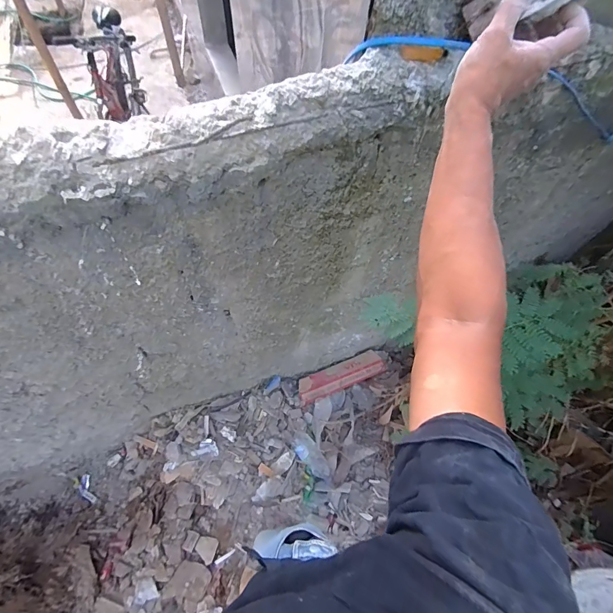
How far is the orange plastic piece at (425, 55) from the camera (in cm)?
59.2
